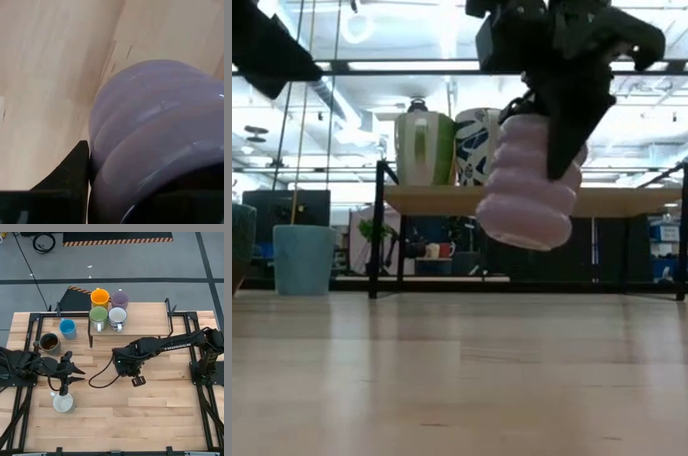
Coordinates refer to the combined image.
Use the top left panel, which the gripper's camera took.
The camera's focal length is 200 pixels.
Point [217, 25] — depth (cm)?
The camera is 22.2 centimetres from point [217, 25].
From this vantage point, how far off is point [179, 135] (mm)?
The depth is 68 millimetres.
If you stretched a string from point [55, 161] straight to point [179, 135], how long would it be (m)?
Around 0.177 metres.
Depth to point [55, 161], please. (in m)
Roughly 0.217 metres from the viewpoint.
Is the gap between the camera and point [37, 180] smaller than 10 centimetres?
no
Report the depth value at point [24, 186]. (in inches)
It's 8.5 inches away.
